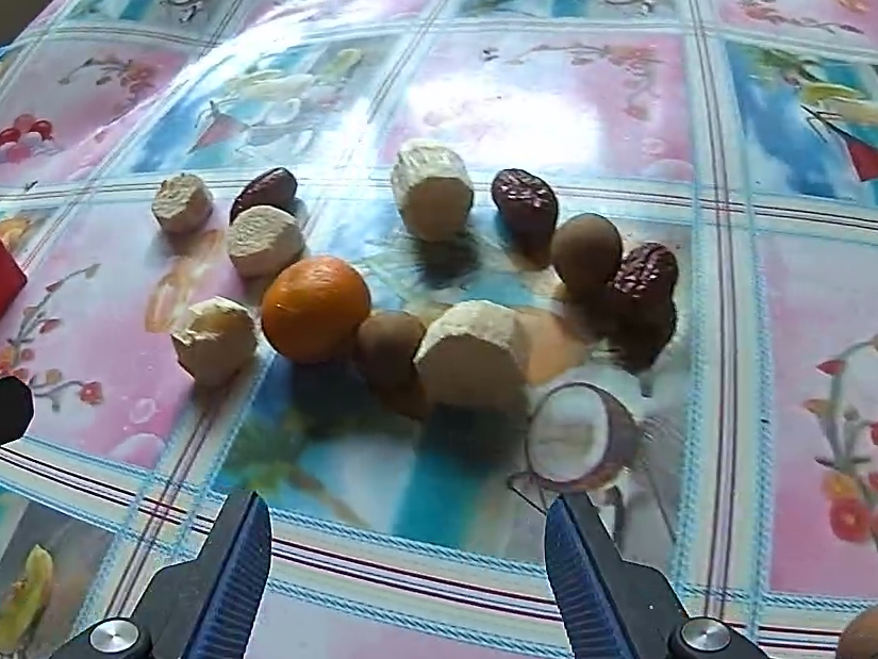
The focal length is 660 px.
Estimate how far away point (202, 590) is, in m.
0.087
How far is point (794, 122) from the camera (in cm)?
22.8
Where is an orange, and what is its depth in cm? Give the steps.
Pixel: (318, 300)
Edges: (285, 355), (342, 261)
Size in the image = sqrt((342 - 285)**2 + (355 - 261)**2) = 110 px
Physical size ~ 3.2 cm
Depth = focal length * physical size / size in the image = 660 * 3.2 / 110 = 19.2 cm
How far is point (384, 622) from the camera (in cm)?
14.9
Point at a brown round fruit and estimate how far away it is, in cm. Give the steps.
Pixel: (390, 339)
Edges: (377, 387), (395, 311)
Size in the image = sqrt((395 - 377)**2 + (387 - 311)**2) = 78 px
Physical size ~ 2.1 cm
Depth = focal length * physical size / size in the image = 660 * 2.1 / 78 = 17.8 cm
